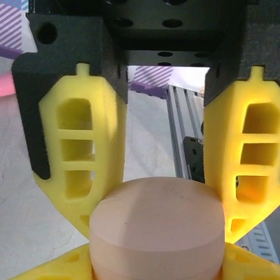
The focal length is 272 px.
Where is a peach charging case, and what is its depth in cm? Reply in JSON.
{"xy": [156, 252], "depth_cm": 6.4}
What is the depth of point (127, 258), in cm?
6.5
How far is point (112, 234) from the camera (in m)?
0.070
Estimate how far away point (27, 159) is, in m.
0.378
